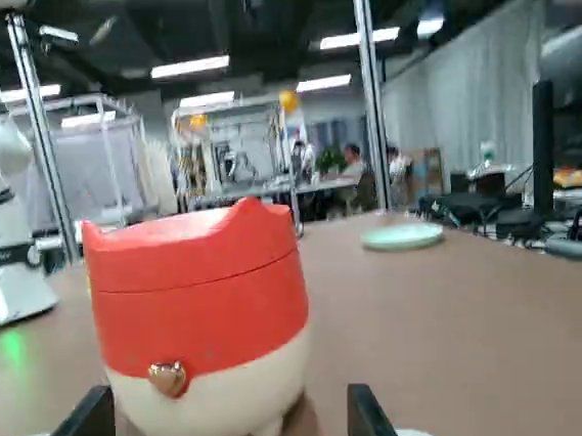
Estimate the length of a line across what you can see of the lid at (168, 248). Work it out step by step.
True span ≈ 15.1 cm
Edges: (86, 261), (293, 230)
Apparent span = √((293 − 86)² + (261 − 230)²) = 209 px
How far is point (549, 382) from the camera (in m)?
0.333
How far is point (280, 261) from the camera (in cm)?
28.3
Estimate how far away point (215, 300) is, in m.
0.256
